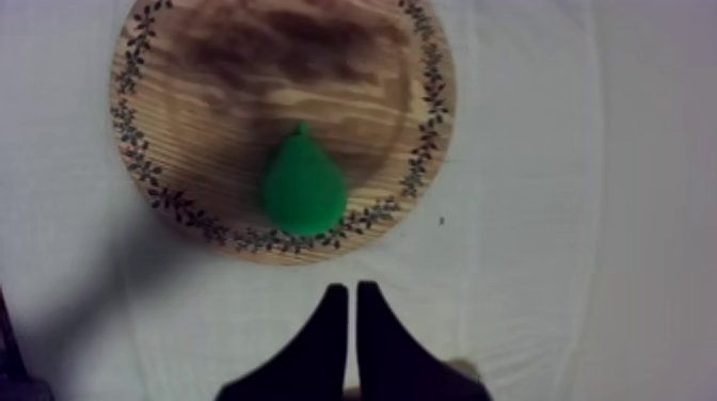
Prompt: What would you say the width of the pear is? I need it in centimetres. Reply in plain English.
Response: A grasp on the pear requires a jaw opening of about 6.2 cm.

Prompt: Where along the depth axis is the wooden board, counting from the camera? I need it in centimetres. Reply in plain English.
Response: From where the picture was taken, the wooden board is about 31.0 cm away.

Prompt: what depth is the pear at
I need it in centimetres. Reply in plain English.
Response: By my estimate, the pear is 28.9 cm from the camera.

